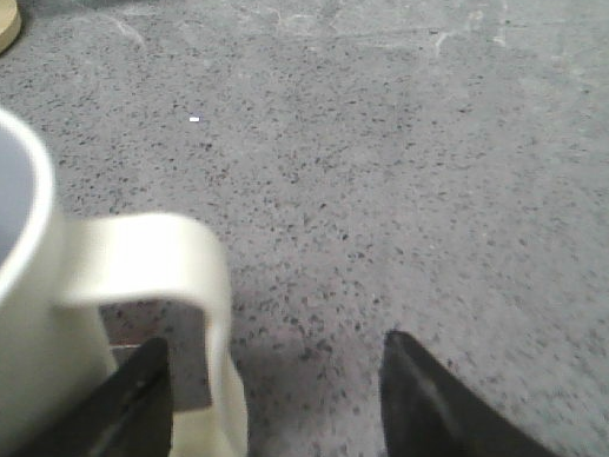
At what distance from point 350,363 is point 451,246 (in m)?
0.062

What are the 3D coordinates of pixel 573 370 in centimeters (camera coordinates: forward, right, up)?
(17.2, 7.8, -4.1)

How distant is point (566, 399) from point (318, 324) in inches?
2.89

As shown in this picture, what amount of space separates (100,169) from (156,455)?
6.71 inches

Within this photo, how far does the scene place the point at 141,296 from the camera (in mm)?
92

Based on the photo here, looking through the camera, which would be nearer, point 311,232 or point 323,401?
point 323,401

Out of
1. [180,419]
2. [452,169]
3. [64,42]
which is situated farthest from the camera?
[64,42]

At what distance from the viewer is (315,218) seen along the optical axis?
22.4 centimetres

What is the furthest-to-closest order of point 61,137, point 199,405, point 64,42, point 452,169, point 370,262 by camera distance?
point 64,42 > point 61,137 > point 452,169 > point 370,262 > point 199,405

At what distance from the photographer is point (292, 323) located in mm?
187

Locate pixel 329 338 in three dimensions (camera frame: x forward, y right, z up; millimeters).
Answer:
(182, 8, -35)

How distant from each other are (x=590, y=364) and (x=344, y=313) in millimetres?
73

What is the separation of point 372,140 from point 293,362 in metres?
0.121

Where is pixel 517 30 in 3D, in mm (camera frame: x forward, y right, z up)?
(332, 120, 112)

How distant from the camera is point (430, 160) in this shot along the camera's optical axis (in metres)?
0.248

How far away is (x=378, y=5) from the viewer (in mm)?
367

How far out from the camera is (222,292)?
0.101 m

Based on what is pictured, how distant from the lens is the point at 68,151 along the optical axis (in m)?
0.263

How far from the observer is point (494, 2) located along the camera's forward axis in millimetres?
360

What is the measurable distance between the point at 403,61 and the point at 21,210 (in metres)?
0.245

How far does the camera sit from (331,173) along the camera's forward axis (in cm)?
24.4

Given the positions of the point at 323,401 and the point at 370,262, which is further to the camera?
the point at 370,262

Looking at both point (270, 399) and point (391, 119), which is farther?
point (391, 119)
